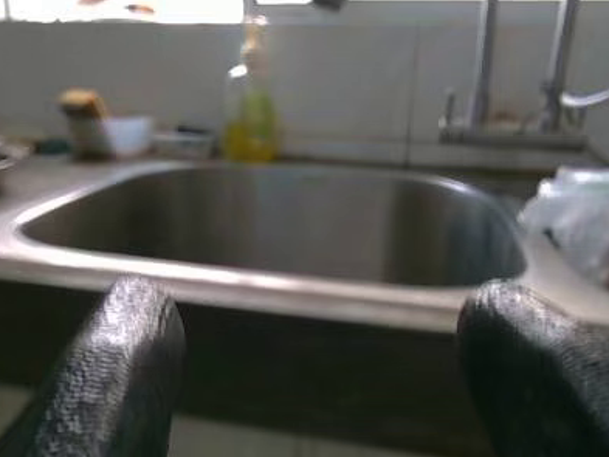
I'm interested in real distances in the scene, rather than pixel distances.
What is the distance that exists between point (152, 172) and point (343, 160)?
0.268m

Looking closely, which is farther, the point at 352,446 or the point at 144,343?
the point at 352,446

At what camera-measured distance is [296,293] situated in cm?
38.7

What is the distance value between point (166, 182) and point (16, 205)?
0.781ft

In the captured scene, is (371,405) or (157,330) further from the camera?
(371,405)

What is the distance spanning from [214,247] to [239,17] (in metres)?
0.323

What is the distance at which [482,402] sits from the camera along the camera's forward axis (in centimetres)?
9.7

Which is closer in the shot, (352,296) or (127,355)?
(127,355)

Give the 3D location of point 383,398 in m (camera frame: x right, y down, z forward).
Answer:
(0.045, 0.097, 0.359)

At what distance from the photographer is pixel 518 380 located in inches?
3.28

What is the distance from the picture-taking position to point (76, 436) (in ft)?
0.195

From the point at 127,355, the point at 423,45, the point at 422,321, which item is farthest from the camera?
the point at 423,45

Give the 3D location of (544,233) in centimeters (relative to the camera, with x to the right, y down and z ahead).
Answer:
(20.2, 0.4, 54.6)

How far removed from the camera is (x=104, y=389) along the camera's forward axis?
0.066m

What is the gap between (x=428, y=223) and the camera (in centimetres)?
77.7

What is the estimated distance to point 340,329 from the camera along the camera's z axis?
0.355 meters

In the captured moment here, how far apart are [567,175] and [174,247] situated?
481 millimetres

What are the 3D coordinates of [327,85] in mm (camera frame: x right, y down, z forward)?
(31, -193, 869)

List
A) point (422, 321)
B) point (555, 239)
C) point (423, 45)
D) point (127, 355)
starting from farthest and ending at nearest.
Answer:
point (423, 45)
point (555, 239)
point (422, 321)
point (127, 355)

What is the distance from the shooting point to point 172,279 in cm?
39.6

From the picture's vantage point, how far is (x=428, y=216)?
77.9 centimetres

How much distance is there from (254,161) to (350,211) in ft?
0.476

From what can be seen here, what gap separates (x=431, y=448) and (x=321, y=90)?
596 mm
